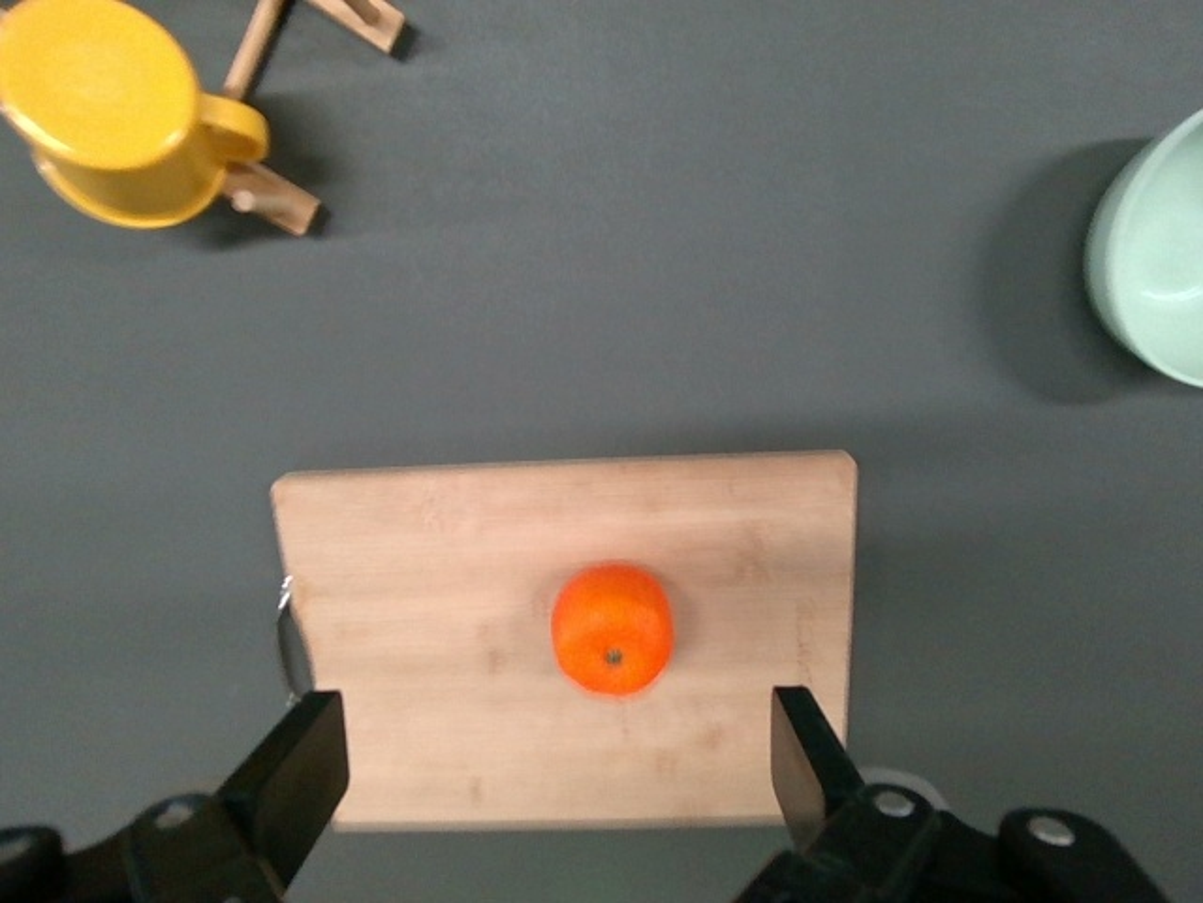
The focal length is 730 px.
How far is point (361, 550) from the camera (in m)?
0.424
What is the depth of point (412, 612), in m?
0.434
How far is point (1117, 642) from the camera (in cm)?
43.8
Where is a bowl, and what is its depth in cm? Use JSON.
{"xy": [1147, 230], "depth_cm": 36.8}
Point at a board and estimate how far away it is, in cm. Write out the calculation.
Location: (427, 572)
Endpoints: (308, 654), (850, 635)
Apparent size = sqrt((850 - 308)**2 + (654 - 635)**2) = 542 px
Real size ~ 32.6 cm
Depth = focal length * real size / apparent size = 730 * 32.6 / 542 = 43.9 cm
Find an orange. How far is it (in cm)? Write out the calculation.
Location: (611, 616)
Endpoints: (611, 563), (611, 693)
Apparent size = 693 - 563 = 130 px
Real size ~ 6.9 cm
Depth = focal length * real size / apparent size = 730 * 6.9 / 130 = 38.7 cm
